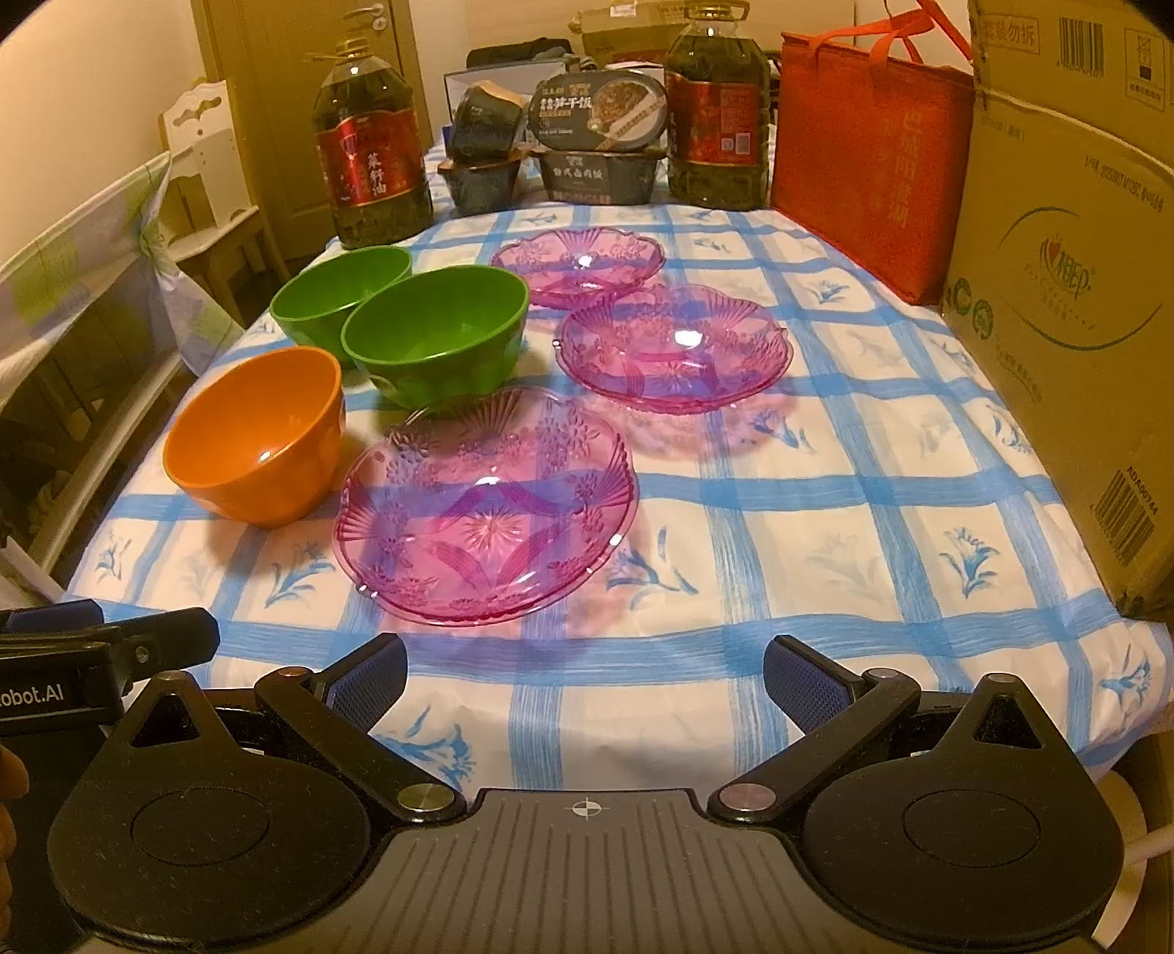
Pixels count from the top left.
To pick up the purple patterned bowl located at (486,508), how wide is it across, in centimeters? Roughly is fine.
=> Roughly 18 centimeters.
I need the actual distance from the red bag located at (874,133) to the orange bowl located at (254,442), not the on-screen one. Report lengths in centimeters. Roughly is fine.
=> Somewhere around 70 centimeters.
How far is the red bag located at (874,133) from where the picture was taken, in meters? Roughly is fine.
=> I'd say 0.45 meters.
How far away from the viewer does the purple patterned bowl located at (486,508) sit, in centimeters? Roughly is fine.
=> The camera is 36 centimeters from the purple patterned bowl located at (486,508).
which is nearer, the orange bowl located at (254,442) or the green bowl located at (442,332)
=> The orange bowl, it seems.
